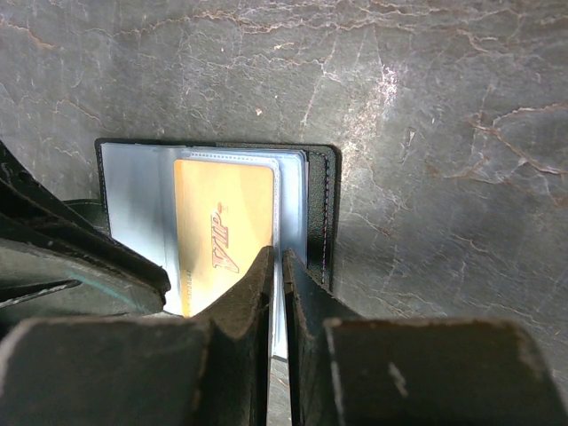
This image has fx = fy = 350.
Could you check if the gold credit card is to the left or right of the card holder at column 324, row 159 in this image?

left

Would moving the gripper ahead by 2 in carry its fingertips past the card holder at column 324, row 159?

yes

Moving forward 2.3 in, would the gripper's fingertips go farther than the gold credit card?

yes

